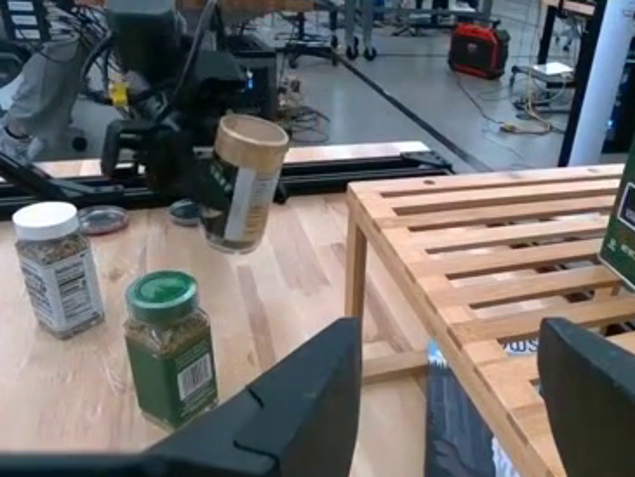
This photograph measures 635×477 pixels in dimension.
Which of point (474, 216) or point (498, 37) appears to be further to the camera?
point (498, 37)

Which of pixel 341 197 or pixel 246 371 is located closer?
pixel 246 371

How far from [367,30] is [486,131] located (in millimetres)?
1879

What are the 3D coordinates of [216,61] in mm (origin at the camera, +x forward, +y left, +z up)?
(531, 88, 159)

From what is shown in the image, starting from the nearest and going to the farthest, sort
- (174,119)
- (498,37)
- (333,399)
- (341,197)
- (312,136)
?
(333,399), (174,119), (341,197), (312,136), (498,37)

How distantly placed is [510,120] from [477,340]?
357.2cm

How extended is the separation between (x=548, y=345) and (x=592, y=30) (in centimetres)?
235.2

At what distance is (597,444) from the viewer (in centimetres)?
7.5

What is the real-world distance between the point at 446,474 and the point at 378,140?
9.498 feet

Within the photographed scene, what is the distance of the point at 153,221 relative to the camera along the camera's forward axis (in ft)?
2.302

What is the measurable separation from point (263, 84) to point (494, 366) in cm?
271.2

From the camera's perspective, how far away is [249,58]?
271.2cm

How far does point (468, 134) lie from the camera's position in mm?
3266

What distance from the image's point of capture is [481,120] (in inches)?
138.04

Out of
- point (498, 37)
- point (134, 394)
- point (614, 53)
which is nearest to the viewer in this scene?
point (134, 394)

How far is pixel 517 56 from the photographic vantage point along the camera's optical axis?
448.9 centimetres

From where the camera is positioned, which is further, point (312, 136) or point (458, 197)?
point (312, 136)

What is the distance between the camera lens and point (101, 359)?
0.488 meters

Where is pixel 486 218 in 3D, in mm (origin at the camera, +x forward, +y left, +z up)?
(334, -103, 12)

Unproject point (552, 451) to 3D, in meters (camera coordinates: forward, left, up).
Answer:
(0.184, -0.081, -0.073)

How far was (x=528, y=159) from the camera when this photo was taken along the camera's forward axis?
115.61 inches

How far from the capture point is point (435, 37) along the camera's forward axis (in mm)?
5408

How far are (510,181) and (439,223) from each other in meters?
0.091
